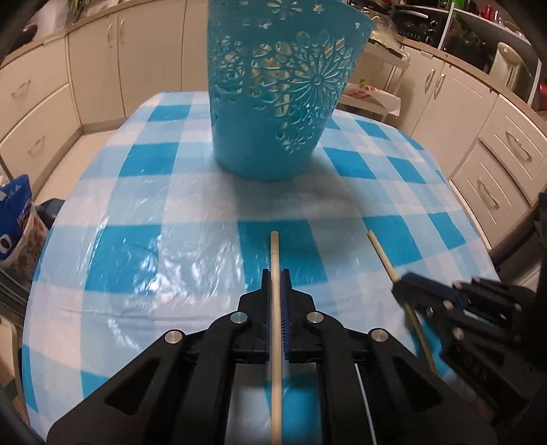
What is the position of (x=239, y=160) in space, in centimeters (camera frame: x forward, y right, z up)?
(17.4, -2.8, 5.3)

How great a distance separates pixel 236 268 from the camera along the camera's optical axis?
13.3 centimetres

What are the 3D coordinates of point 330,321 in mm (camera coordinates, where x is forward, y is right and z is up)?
(76, 24, -40)

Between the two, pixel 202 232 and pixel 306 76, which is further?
pixel 202 232

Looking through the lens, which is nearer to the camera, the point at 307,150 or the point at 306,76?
the point at 306,76

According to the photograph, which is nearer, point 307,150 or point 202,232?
point 202,232

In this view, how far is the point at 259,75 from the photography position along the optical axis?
0.11 meters

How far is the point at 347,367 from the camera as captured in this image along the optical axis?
0.167 ft

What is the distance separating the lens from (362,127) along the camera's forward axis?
0.33 metres

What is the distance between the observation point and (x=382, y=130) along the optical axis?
1.126 feet

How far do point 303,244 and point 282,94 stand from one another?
108mm

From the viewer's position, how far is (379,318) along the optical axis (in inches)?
4.94

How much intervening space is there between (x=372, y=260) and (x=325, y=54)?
6.14 inches

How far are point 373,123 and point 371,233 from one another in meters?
0.30

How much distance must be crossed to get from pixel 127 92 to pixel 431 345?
141.1 cm

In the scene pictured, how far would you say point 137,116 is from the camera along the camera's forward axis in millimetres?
231

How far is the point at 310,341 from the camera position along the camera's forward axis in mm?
70

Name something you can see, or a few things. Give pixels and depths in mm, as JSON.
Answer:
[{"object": "pale chopstick", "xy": [274, 243], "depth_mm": 148}]
